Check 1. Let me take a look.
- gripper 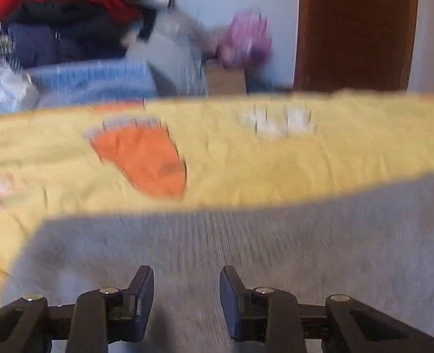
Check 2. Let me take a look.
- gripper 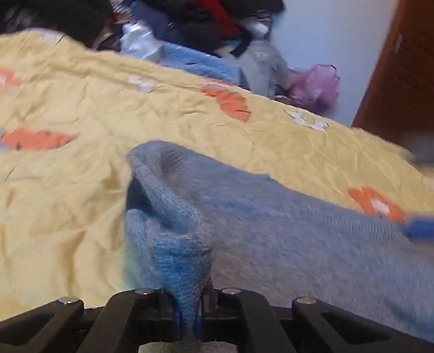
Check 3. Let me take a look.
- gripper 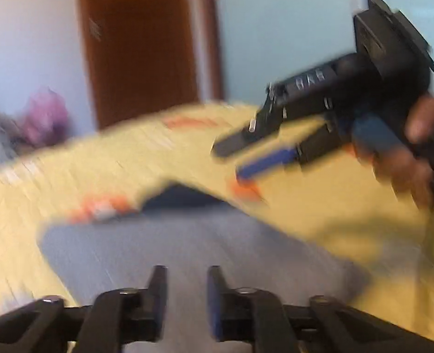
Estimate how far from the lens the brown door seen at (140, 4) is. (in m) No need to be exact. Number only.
2.4
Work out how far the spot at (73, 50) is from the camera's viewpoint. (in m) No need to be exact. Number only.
2.2
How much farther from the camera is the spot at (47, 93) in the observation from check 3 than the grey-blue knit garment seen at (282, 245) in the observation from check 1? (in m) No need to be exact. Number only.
1.7
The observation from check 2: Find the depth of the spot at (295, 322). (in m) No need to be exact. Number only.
0.1
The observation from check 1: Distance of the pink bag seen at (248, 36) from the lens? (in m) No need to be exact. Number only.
1.8
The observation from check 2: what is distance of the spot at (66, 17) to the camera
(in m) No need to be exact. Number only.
0.7
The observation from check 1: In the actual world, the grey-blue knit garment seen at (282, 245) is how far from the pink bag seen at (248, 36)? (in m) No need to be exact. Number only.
1.8
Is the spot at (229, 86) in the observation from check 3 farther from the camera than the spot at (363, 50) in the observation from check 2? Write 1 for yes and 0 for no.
0
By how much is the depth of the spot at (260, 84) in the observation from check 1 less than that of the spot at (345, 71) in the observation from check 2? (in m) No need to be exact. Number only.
0.3
